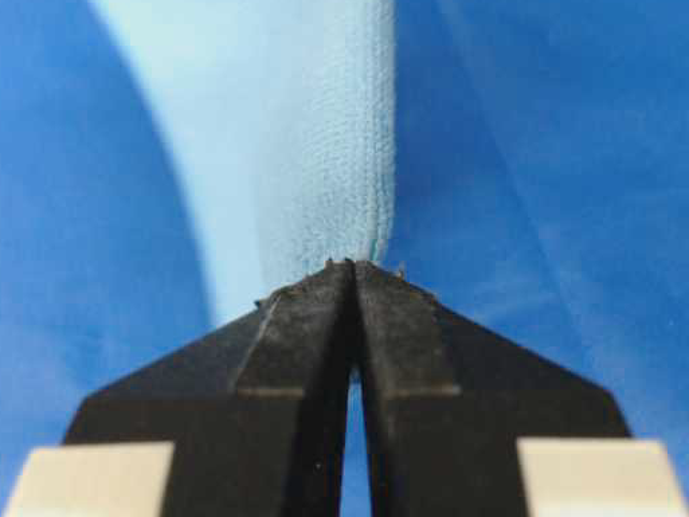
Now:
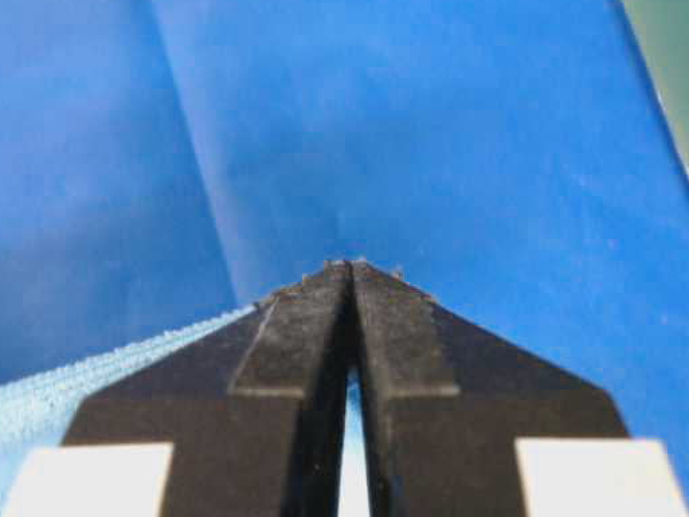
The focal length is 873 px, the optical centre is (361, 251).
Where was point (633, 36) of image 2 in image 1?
out of view
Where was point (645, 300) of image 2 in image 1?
out of view
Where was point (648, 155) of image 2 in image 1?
out of view
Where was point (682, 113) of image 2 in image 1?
out of view
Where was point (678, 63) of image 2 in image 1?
out of view
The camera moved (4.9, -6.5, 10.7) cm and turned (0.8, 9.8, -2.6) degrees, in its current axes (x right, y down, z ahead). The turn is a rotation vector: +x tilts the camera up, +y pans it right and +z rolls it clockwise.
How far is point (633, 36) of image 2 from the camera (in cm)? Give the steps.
In image 1: out of view, so can't triangulate
Depth by eye: about 32.7 cm
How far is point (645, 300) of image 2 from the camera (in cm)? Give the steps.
In image 1: out of view, so can't triangulate
Depth by eye: about 29.8 cm
